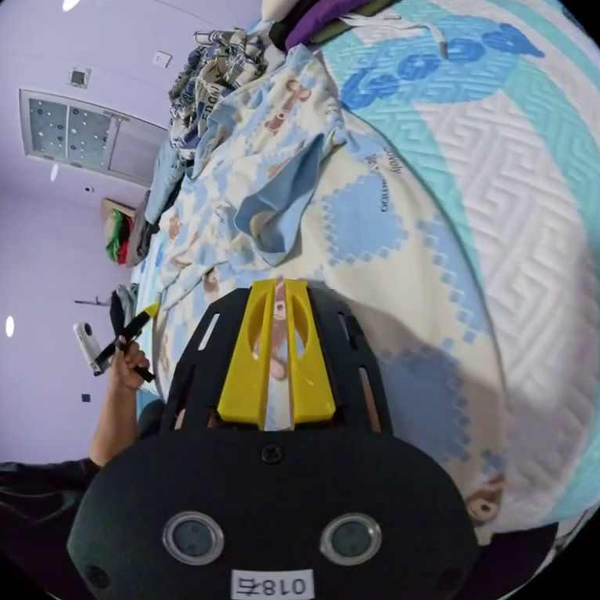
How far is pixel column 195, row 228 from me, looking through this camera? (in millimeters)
roughly 353 mm
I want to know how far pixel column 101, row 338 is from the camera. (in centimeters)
roughly 179.6 cm
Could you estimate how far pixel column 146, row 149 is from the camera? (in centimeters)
roughly 121.5 cm
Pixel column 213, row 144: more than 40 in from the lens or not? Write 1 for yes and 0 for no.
0
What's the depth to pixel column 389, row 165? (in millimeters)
roughly 137 mm
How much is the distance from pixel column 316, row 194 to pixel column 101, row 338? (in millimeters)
roughly 2750 mm
